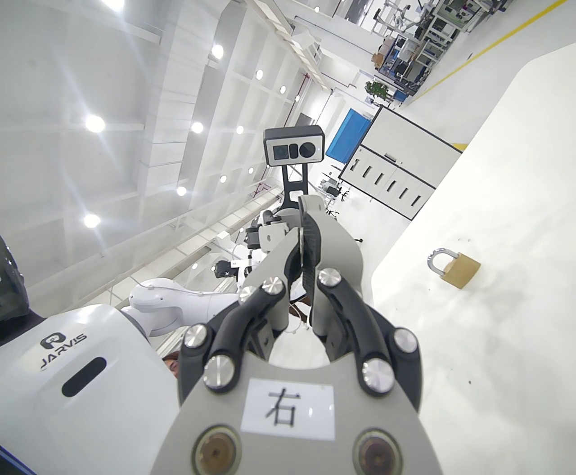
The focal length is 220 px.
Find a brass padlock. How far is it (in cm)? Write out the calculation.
Position in the image: (459, 272)
Edges: (444, 280), (459, 252)
Size in the image = sqrt((459 - 444)**2 + (280 - 252)**2) = 32 px
Actual size ~ 4.2 cm
Depth = focal length * actual size / size in the image = 220 * 4.2 / 32 = 28.9 cm
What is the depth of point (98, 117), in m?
2.370
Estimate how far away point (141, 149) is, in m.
3.078
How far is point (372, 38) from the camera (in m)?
4.124
